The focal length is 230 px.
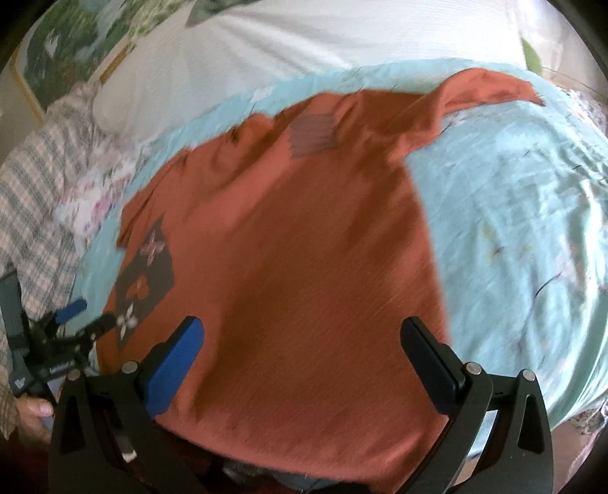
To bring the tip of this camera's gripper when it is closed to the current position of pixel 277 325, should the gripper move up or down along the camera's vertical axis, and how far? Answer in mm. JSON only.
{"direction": "down", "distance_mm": 27}

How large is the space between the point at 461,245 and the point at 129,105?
3.162ft

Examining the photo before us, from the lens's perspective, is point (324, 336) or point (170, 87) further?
point (170, 87)

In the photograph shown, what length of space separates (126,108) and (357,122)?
776 mm

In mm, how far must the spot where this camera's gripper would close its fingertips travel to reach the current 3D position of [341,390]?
74

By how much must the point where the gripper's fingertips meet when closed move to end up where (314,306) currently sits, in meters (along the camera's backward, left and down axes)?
(-0.066, -0.010, 0.011)

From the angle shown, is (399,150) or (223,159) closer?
(399,150)

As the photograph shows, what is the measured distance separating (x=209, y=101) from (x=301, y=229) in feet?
1.886

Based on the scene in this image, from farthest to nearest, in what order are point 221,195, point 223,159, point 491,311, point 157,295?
1. point 223,159
2. point 221,195
3. point 157,295
4. point 491,311

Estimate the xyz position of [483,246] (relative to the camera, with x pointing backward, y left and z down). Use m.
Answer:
(-0.202, -0.203, -0.005)

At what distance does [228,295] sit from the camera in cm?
22.4

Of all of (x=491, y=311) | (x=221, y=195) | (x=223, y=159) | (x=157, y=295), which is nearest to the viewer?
(x=491, y=311)

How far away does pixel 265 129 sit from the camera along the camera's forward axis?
42.8 cm

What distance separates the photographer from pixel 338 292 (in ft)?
0.647

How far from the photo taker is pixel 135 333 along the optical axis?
219 millimetres

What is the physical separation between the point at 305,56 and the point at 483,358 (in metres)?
0.689

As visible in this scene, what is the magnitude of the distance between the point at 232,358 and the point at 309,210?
18.3cm

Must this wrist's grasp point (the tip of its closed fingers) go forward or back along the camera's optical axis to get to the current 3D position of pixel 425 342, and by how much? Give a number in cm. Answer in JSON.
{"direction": "back", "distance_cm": 4.9}

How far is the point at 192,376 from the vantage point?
0.578 feet

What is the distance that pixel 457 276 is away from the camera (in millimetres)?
192

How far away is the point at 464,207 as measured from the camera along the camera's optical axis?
0.236m

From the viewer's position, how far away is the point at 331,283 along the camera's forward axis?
0.204 meters

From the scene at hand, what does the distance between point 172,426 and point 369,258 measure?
246mm

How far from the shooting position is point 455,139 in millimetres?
305

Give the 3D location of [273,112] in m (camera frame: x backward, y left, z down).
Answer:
(-0.512, 0.073, -0.350)

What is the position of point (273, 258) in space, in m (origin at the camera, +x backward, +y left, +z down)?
(-0.241, 0.030, 0.008)

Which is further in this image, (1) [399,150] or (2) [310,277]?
(1) [399,150]
